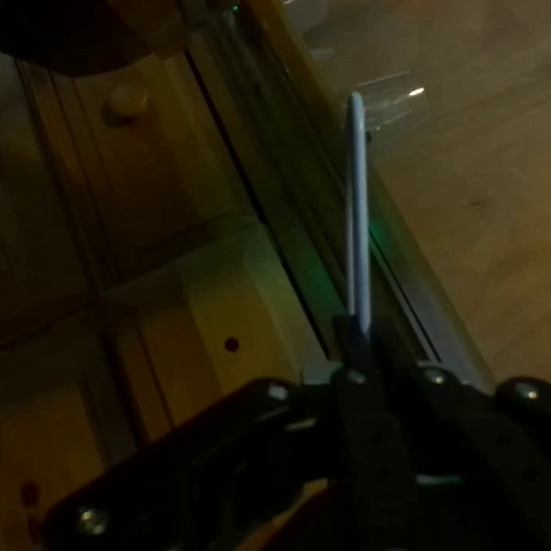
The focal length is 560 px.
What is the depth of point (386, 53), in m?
0.99
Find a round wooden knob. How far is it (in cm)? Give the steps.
Location: (128, 100)
Edges: (108, 100), (148, 100)
Apparent span = 148 − 108 = 40 px
Physical span ≈ 4.5 cm
Distance from the camera = focal length × physical span / apparent span = 560 × 4.5 / 40 = 63.0 cm
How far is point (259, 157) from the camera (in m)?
0.58
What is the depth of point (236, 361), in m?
0.44
